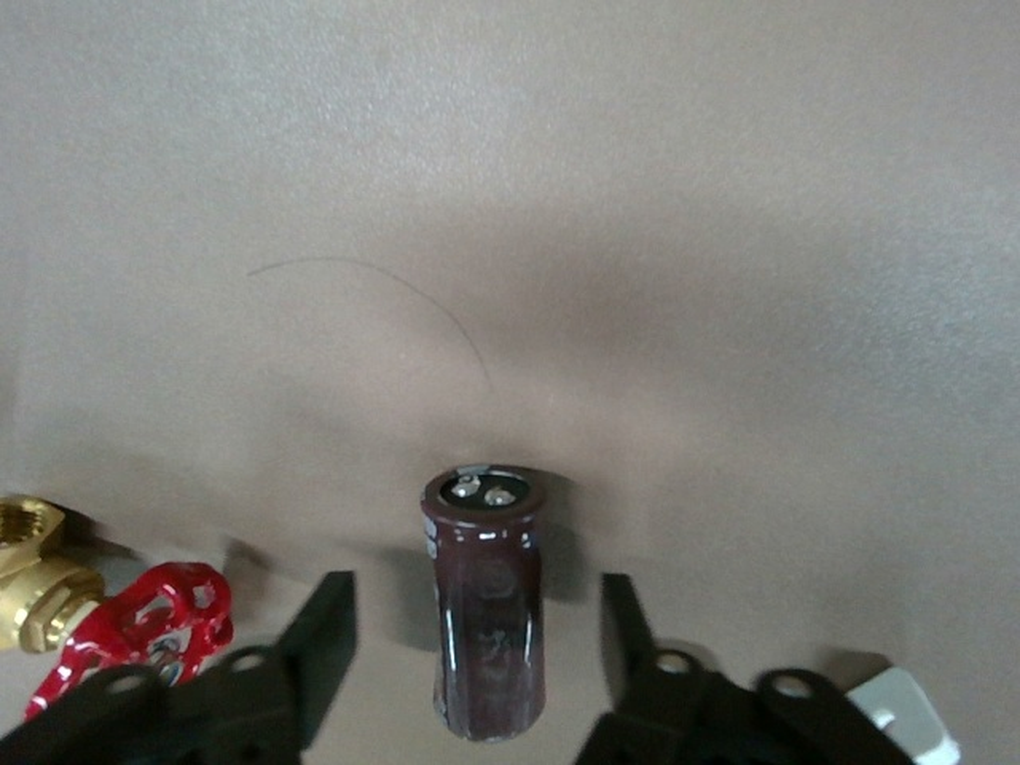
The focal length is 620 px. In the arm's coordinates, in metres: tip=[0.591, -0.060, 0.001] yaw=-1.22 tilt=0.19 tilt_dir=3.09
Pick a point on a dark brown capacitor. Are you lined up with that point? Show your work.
Dark brown capacitor: at (486, 623)
Spot straight below the gripper: (476, 622)
Offset right in the picture ≈ 0.005 m
Offset up in the picture ≈ 0.015 m
Picture right, in the arm's axes = (cos(yaw), sin(yaw)) = (cos(-1.22), sin(-1.22)) = (0.344, -0.939)
Picture up, in the arm's axes = (-sin(yaw), cos(yaw)) = (0.939, 0.344)
Move = offset right * picture right + offset up * picture up = 0.005 * (0.344, -0.939) + 0.015 * (0.939, 0.344) = (0.016, 0.000) m
Goal = tip + move = (0.591, -0.060) + (0.016, 0.000) = (0.607, -0.060) m
Length of the move = sqrt(0.016^2 + 0.000^2) = 0.016 m
Lined up (within 0.02 m)? 0.016 < 0.02, so yes
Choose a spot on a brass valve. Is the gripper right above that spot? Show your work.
Brass valve: at (40, 566)
Spot straight below the gripper: (476, 622)
Offset right in the picture ≈ -0.112 m
Offset up in the picture ≈ 0.019 m
Picture right, in the arm's axes = (cos(yaw), sin(yaw)) = (cos(-1.22), sin(-1.22)) = (0.344, -0.939)
Picture up, in the arm's axes = (-sin(yaw), cos(yaw)) = (0.939, 0.344)
Move = offset right * picture right + offset up * picture up = -0.112 * (0.344, -0.939) + 0.019 * (0.939, 0.344) = (-0.021, 0.112) m
Goal = tip + move = (0.591, -0.060) + (-0.021, 0.112) = (0.570, 0.052) m
Length of the move = sqrt((-0.021)^2 + 0.112^2) = 0.114 m
Lined up (within 0.02 m)? 0.114 >= 0.02, so no
